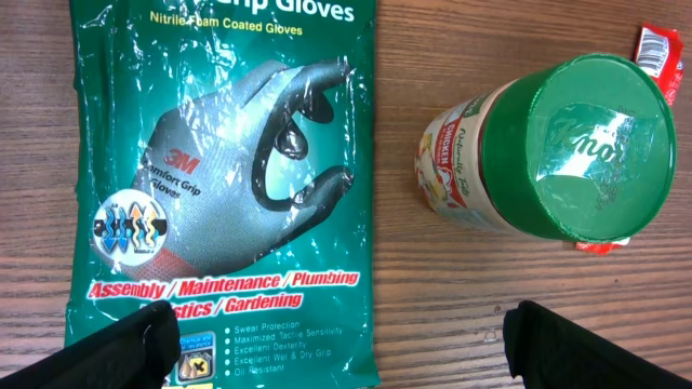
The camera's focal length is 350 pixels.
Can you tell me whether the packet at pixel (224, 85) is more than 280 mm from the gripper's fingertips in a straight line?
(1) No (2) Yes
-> (1) No
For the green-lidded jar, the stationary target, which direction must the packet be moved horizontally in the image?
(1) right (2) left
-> (1) right
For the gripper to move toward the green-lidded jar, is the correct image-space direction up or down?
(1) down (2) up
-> (2) up
